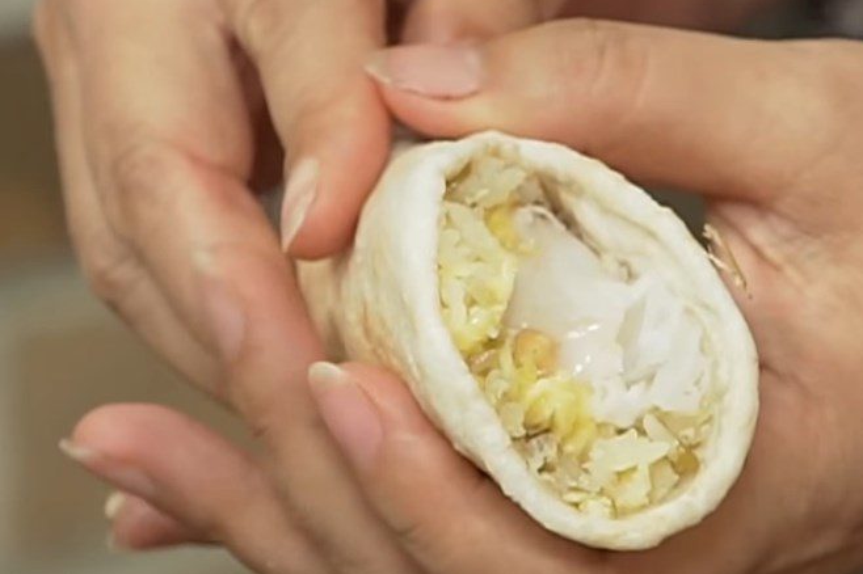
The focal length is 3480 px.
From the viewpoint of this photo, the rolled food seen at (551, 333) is 47.3 cm away.
